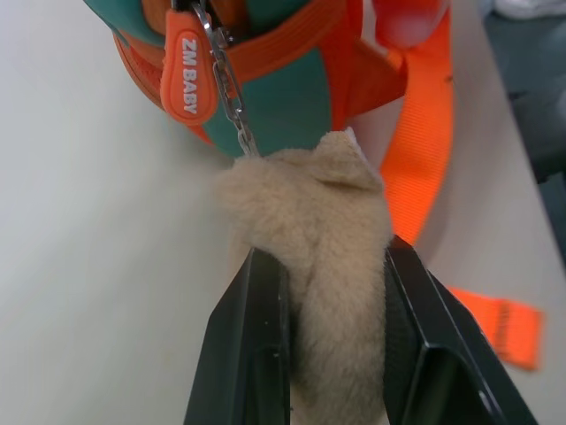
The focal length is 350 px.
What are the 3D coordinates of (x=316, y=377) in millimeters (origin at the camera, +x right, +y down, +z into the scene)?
(7, 32, 68)

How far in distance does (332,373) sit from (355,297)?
0.050ft

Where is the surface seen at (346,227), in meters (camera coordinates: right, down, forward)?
(0.014, 0.003, 0.078)

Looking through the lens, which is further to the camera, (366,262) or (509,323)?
(509,323)

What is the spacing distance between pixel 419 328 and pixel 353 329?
0.013 m

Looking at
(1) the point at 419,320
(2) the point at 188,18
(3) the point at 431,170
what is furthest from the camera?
(3) the point at 431,170

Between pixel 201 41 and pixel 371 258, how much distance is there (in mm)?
69

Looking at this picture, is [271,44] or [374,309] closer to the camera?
[374,309]

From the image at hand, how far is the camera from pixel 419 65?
0.150 meters

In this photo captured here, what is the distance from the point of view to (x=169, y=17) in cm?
8.7

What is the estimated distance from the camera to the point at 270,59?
11.1cm

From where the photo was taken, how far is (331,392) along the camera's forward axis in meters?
0.068

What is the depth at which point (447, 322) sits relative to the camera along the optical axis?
0.061 m

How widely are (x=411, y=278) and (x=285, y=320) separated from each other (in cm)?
2.6

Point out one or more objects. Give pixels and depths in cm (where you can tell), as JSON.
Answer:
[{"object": "tan plush toy", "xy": [327, 265], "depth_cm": 7.3}, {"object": "short metal chain", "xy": [229, 88]}]

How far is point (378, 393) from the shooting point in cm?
6.9

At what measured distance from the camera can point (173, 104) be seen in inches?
3.56

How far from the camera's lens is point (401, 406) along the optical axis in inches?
2.42
